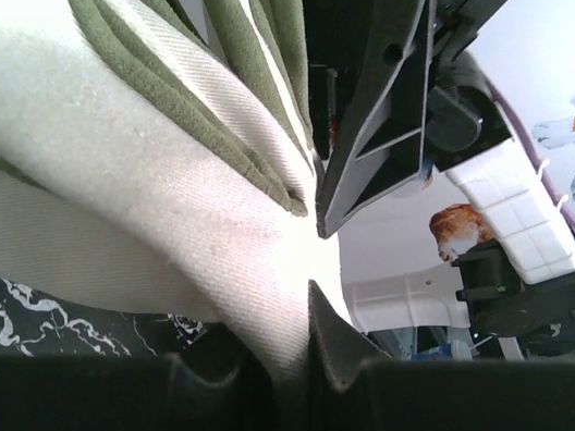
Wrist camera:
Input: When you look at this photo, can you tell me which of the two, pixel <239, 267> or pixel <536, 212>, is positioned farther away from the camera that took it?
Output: Pixel <536, 212>
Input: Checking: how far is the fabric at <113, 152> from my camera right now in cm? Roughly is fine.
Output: 9 cm
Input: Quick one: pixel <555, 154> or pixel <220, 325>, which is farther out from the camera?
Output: Pixel <555, 154>
